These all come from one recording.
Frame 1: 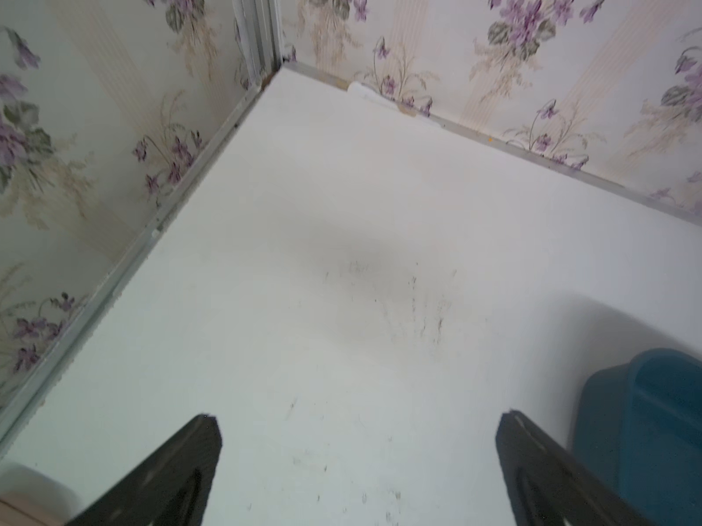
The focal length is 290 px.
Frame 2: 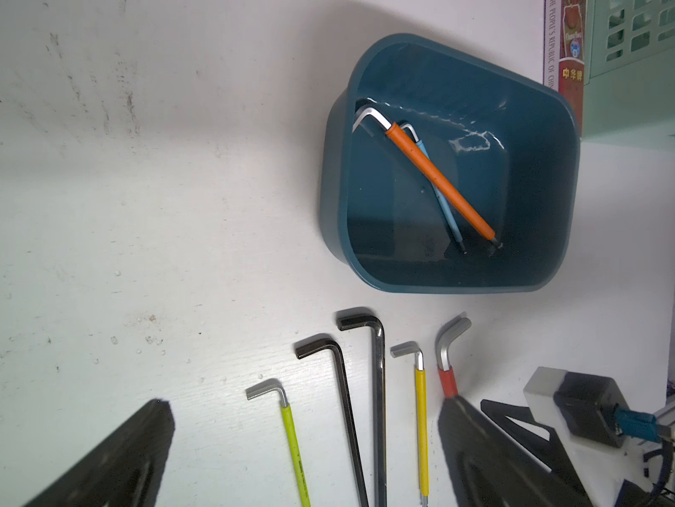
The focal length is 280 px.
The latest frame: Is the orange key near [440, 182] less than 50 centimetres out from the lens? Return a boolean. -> true
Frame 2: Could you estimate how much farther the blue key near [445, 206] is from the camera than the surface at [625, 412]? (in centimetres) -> 8.8 centimetres
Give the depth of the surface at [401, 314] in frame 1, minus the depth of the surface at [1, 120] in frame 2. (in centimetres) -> 14.9 centimetres
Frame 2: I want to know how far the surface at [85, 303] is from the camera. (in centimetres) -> 17.7 centimetres
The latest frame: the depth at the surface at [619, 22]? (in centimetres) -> 36.1 centimetres
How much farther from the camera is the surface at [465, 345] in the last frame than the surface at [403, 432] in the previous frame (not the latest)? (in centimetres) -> 8.6 centimetres
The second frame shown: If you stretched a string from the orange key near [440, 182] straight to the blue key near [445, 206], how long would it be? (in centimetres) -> 3.1 centimetres
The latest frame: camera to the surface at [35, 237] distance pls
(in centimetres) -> 16.2 centimetres
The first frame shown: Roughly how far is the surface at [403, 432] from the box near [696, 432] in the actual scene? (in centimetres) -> 28.1 centimetres
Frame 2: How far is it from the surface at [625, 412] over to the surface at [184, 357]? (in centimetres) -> 30.9 centimetres
